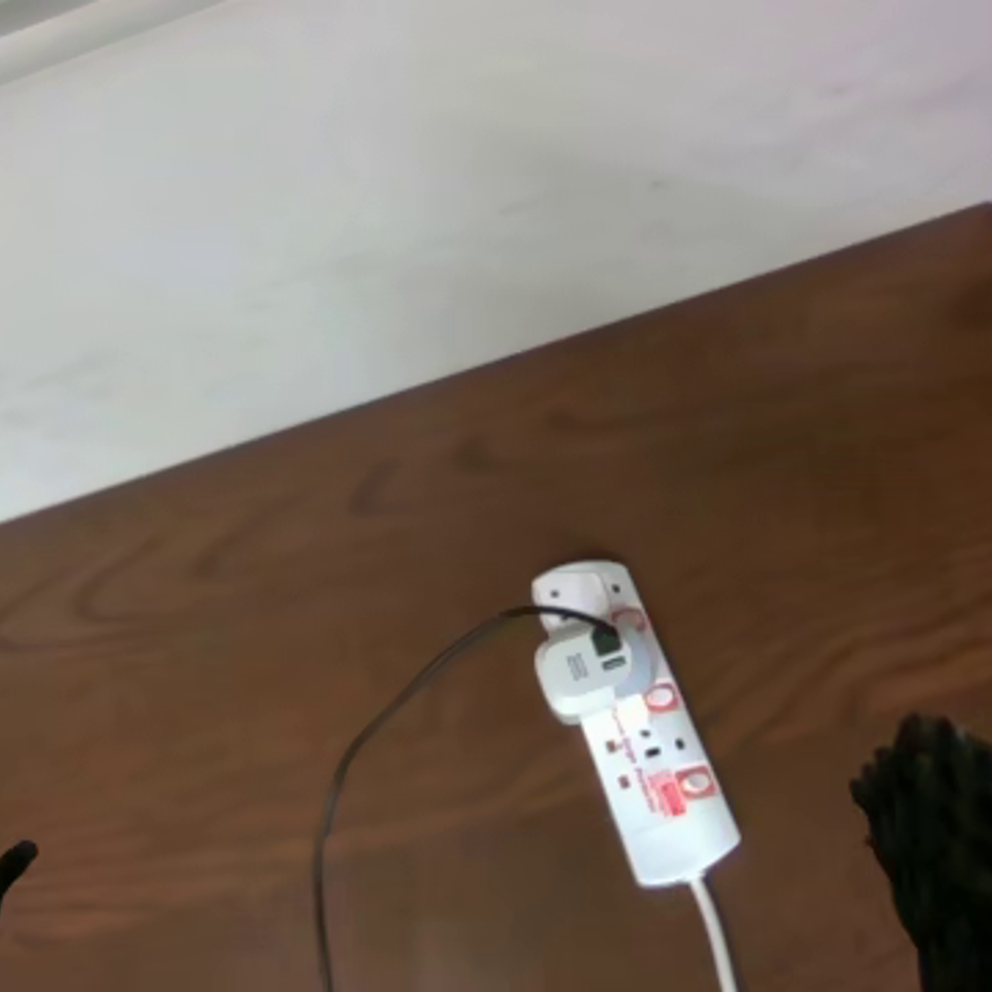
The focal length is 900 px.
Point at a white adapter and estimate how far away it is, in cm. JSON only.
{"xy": [610, 684], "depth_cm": 54.2}
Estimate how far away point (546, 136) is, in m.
0.583
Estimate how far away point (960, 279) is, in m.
0.693
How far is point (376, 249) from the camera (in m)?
0.631
